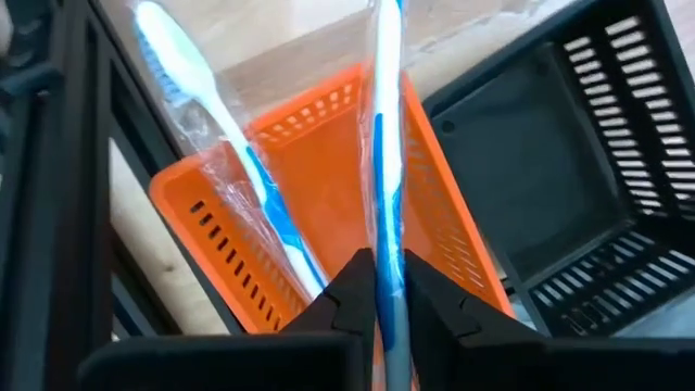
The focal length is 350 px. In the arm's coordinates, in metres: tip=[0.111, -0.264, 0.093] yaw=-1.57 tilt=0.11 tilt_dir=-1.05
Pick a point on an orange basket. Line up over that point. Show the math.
Orange basket: at (315, 174)
Spot straight below the gripper: (350, 178)
Gap right in the image ≈ -0.022 m
Gap up in the image ≈ 0.003 m
Image right, in the arm's axes = (cos(yaw), sin(yaw)) = (cos(-1.57), sin(-1.57)) = (0.001, -1.000)
Image up, in the arm's axes = (-sin(yaw), cos(yaw)) = (1.000, 0.001)
Move = gap right × image right + gap up × image up = -0.022 × (0.001, -1.000) + 0.003 × (1.000, 0.001) = (0.003, 0.022) m
Goal = tip + move = (0.111, -0.264) + (0.003, 0.022) = (0.114, -0.242) m
Length of the move = √(0.003² + 0.022²) = 0.022 m
Already lined up (within 0.02 m)? 0.022 ≥ 0.02, so no
